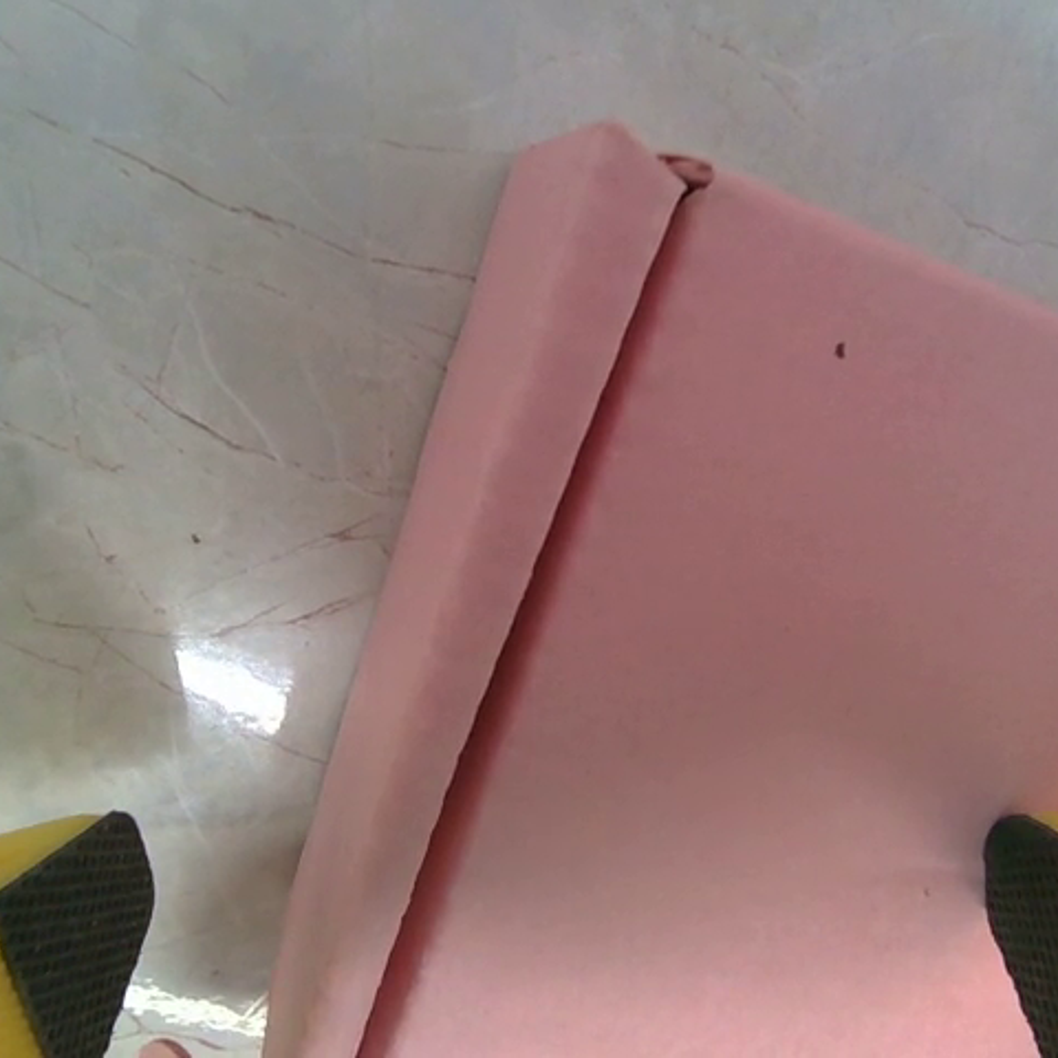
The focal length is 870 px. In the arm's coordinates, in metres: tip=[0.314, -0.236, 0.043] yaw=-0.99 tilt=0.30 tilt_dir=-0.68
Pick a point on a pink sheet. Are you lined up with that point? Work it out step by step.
Pink sheet: pixel (907, 563)
Where the gripper would land: (565, 859)
Offset right in the image: about 0.035 m
Offset up in the image: about 0.031 m
Image right, in the arm's axes = (cos(yaw), sin(yaw)) = (cos(-0.99), sin(-0.99)) = (0.549, -0.836)
Image up, in the arm's axes = (-sin(yaw), cos(yaw)) = (0.836, 0.549)
Move = offset right * image right + offset up * image up = 0.035 * (0.549, -0.836) + 0.031 * (0.836, 0.549) = (0.045, -0.012) m
New position = tip + move = (0.314, -0.236) + (0.045, -0.012) = (0.359, -0.248) m
Length of the move = sqrt(0.045^2 + (-0.012)^2) = 0.047 m
Lined up (within 0.02 m)? 0.047 >= 0.02, so no
